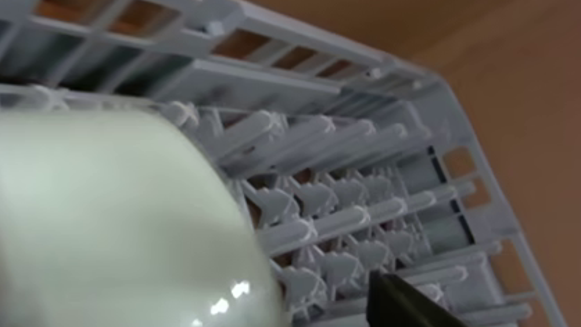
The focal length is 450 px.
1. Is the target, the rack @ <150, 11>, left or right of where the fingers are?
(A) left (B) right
A
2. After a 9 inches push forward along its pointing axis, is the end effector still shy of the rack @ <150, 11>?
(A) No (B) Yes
A
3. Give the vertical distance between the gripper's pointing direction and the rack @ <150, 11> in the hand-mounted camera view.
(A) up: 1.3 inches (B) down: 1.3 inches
A
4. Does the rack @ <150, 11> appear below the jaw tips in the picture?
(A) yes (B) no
B
